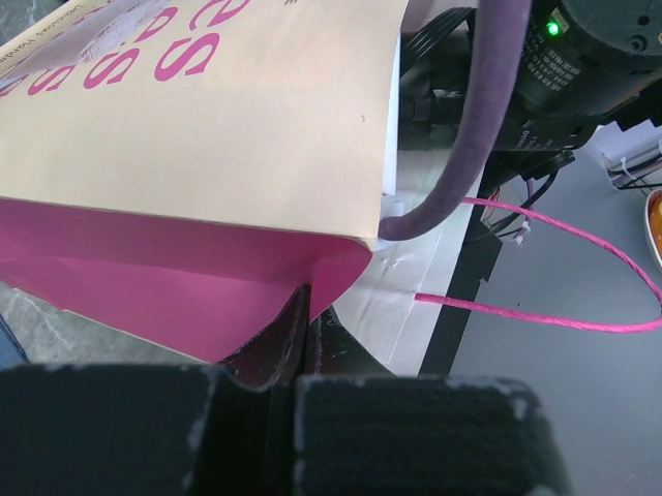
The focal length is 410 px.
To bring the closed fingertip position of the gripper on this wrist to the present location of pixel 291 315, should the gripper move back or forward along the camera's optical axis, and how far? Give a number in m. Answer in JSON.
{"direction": "back", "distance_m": 0.037}

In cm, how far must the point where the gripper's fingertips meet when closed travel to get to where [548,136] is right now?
13.2

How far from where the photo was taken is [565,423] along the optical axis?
446 millimetres

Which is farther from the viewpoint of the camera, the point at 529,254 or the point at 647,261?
the point at 647,261

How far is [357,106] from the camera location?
111mm

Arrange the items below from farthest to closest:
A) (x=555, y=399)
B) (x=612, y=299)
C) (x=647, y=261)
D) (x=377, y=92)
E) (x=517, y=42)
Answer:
(x=647, y=261), (x=612, y=299), (x=555, y=399), (x=377, y=92), (x=517, y=42)

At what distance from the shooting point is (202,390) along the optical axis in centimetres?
3.4

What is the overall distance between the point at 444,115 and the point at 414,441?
6.73 inches

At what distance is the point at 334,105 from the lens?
112mm

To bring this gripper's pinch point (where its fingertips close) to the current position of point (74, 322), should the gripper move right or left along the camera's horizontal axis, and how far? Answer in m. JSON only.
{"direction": "left", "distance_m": 0.171}

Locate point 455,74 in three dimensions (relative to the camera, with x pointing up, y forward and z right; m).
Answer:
(0.076, 0.173, 0.054)

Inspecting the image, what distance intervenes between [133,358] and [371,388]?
29.9 cm

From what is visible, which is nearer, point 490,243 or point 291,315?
point 291,315

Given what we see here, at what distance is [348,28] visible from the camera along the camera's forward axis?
12.4 centimetres

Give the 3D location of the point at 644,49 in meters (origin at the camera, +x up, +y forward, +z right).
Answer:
(0.055, 0.109, 0.085)

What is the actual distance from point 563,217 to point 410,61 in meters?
0.505

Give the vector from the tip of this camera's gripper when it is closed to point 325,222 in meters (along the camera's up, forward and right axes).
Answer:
(0.025, -0.046, 0.005)

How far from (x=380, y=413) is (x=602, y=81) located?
0.424 ft

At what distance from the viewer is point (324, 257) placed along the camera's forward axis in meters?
0.133

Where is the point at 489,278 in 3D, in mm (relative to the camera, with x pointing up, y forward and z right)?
(-32, 467, 185)

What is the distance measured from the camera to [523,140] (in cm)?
18.7

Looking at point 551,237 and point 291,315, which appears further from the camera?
point 551,237

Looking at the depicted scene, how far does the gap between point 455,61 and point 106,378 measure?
18.2 centimetres

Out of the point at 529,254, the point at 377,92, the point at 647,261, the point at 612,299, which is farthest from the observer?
the point at 647,261

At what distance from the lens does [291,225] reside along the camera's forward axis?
10.5 cm

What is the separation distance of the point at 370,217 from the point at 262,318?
3.49 inches

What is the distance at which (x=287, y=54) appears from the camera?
126 mm
